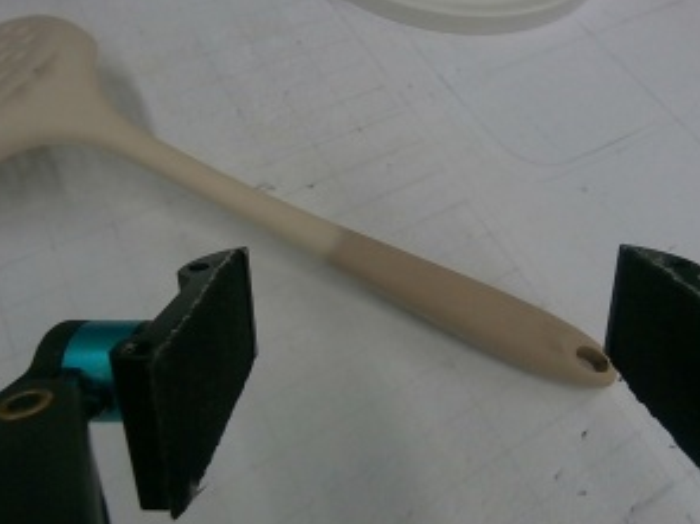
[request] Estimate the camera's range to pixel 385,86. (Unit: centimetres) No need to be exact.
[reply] 26
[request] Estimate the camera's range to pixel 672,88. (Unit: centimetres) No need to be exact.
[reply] 27
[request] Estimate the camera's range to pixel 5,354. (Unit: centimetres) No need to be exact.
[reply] 19
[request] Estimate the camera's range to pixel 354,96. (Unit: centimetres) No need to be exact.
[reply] 26
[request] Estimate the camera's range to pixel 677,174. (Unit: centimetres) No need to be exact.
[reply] 24
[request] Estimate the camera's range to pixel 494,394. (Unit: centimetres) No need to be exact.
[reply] 19
